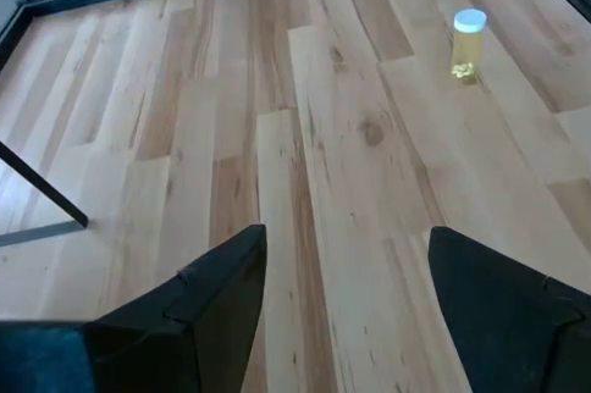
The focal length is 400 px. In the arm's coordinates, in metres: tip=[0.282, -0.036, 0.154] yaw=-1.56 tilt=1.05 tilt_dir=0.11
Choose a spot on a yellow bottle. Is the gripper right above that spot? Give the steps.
Yellow bottle: pixel (470, 18)
Spot straight below the gripper: (386, 385)
Gap right in the image ~ 0.105 m
Gap up in the image ~ 0.274 m
Image right, in the arm's axes = (cos(yaw), sin(yaw)) = (cos(-1.56), sin(-1.56)) = (0.011, -1.000)
Image up, in the arm's axes = (-sin(yaw), cos(yaw)) = (1.000, 0.011)
Move = gap right * image right + gap up * image up = 0.105 * (0.011, -1.000) + 0.274 * (1.000, 0.011) = (0.275, -0.102) m
New position = tip + move = (0.282, -0.036) + (0.275, -0.102) = (0.557, -0.138) m
Distance to move = sqrt(0.275**2 + (-0.102)**2) = 0.293 m
Lined up (within 0.02 m)? 0.293 >= 0.02, so no
